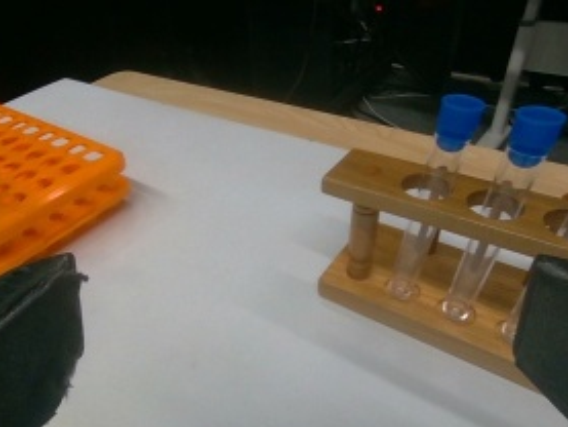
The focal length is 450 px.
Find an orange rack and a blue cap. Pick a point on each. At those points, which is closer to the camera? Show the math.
Orange rack: pixel (46, 175), depth ≈ 32.3 cm
Blue cap: pixel (462, 107), depth ≈ 17.4 cm
Compare the depths: 17.4 < 32.3
Closer to the camera: blue cap
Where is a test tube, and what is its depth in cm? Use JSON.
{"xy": [540, 120], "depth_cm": 16.3}
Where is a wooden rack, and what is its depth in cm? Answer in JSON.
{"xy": [366, 179], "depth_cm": 21.3}
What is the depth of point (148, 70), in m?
1.581
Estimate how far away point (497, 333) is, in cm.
22.3
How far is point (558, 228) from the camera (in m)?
0.182
